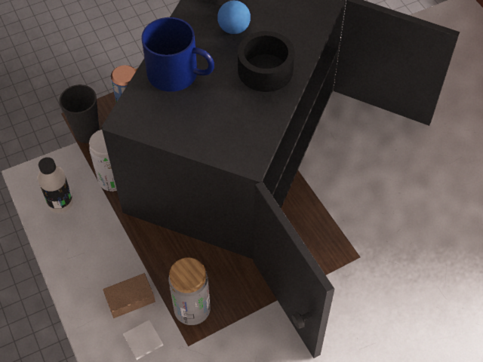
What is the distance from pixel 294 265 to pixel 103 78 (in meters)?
1.748

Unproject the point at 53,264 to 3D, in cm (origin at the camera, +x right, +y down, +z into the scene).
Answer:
(-35.4, 15.7, 150.7)

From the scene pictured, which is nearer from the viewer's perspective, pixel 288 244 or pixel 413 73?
pixel 288 244

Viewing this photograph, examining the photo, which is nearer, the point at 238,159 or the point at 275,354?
the point at 238,159

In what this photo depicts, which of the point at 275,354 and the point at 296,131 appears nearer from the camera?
the point at 275,354

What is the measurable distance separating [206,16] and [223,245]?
42.7 cm

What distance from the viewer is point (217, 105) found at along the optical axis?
1.369 m

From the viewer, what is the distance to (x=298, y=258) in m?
1.233

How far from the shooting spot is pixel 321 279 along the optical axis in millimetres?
1188

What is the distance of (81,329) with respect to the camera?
1435mm

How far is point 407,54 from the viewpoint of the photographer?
60.86 inches

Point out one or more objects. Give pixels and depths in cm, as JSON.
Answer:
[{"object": "mug", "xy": [173, 65], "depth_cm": 133.1}, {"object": "box", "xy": [129, 295], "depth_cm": 143.9}]

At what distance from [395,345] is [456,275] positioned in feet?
0.609

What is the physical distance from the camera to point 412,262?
4.943ft

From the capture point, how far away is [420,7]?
3.029 m

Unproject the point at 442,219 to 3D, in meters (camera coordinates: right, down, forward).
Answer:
(0.390, 0.075, 1.557)

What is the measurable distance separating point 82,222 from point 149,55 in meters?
0.402

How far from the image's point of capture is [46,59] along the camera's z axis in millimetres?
2891
